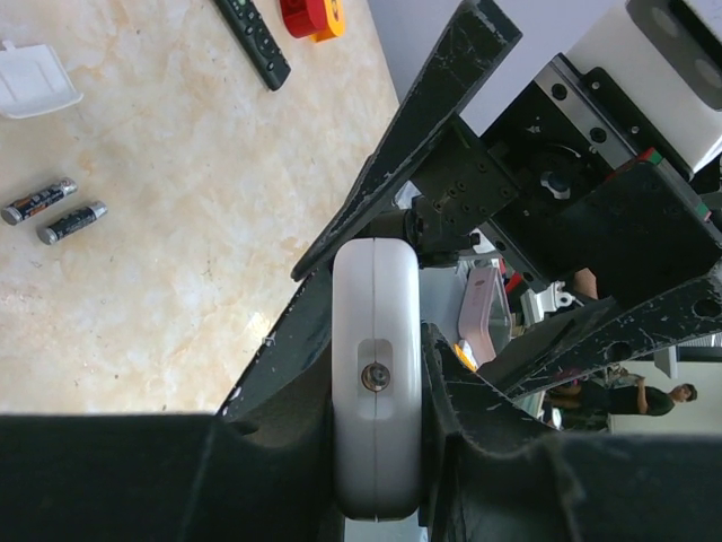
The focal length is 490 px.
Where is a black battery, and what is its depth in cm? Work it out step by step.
Position in the image: (51, 234)
Edges: (41, 239), (105, 205)
Span in the image = √((105 - 41)² + (239 - 205)²) = 72 px
Actual span ≈ 4.1 cm
Distance = focal length × actual span / span in the image = 490 × 4.1 / 72 = 27.9 cm
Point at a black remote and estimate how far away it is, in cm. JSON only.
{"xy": [253, 31], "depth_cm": 44.1}
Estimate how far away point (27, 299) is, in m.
0.27
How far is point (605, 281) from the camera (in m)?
0.19
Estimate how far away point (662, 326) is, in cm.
16.7
